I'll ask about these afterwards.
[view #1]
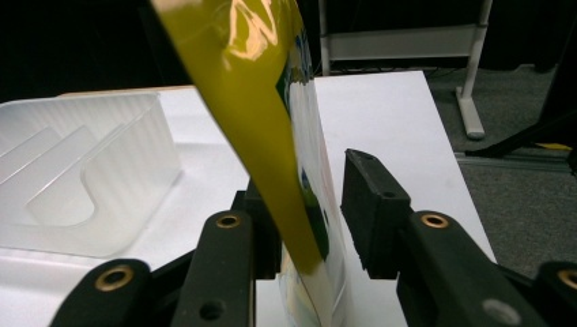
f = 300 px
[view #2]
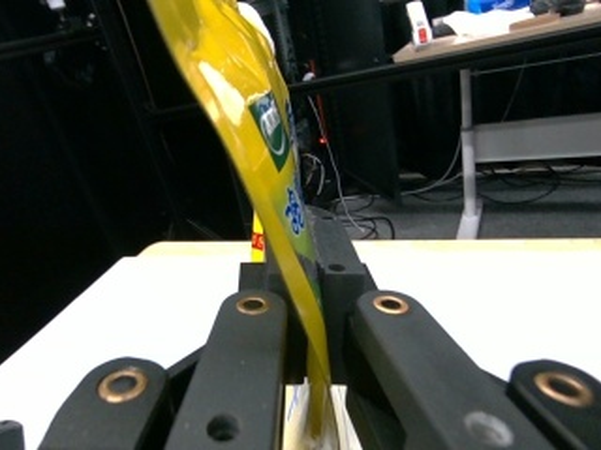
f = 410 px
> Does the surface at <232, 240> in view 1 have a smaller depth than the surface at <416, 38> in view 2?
Yes.
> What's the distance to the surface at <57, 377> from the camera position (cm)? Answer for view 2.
Roughly 41.8 centimetres.
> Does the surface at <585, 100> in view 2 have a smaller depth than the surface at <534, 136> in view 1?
No.
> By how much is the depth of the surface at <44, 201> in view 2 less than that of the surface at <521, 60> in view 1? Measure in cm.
55.9 centimetres.
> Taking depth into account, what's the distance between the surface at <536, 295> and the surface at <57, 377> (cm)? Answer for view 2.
Roughly 48.3 centimetres.
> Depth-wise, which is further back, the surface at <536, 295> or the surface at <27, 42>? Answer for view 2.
The surface at <27, 42>.
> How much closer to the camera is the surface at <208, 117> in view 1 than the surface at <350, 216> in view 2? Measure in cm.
148.6 centimetres.
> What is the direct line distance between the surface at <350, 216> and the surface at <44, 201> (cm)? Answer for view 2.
Roughly 125.2 centimetres.
